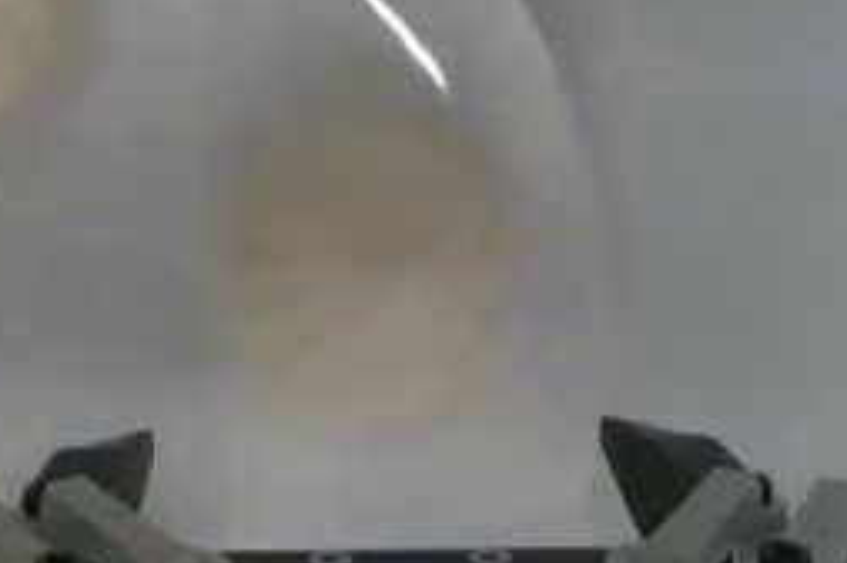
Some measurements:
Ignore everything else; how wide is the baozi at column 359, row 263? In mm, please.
78 millimeters.
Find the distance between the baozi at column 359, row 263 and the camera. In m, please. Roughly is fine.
0.31 meters.
